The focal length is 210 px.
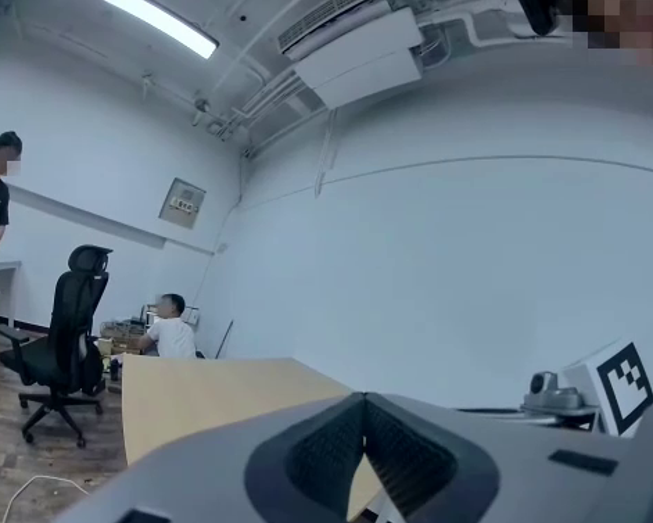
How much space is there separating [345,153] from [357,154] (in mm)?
143

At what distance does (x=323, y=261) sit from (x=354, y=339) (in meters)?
0.596

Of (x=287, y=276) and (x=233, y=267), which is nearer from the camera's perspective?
(x=287, y=276)

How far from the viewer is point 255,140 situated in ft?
9.274

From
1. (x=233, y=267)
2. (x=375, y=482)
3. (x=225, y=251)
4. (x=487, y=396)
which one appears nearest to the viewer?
(x=375, y=482)

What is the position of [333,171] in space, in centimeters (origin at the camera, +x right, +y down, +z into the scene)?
(4.6, -77.5, 175.7)

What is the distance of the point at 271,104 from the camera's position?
85.81 inches

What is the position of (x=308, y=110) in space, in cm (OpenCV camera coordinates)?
(-24.8, -172.8, 218.9)

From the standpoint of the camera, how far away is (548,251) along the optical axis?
0.636 m

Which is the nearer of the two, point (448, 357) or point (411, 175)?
point (448, 357)

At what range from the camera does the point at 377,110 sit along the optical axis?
168.7 centimetres

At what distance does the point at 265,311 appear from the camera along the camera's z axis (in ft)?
5.826

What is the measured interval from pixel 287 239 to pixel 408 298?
47.30 inches

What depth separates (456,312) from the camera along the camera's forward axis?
2.753 ft

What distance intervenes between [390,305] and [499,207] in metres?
0.784

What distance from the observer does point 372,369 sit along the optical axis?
102.1 cm

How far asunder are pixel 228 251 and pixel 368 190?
202.6cm

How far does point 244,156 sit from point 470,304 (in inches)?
136.61

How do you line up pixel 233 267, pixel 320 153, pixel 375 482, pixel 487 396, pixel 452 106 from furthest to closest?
pixel 233 267
pixel 320 153
pixel 452 106
pixel 487 396
pixel 375 482

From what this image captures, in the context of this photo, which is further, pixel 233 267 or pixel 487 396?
pixel 233 267

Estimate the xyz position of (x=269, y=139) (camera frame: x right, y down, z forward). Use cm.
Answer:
(-79.2, -164.8, 268.5)

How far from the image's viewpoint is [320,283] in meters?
1.451

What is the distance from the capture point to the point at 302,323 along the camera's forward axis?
1.450m
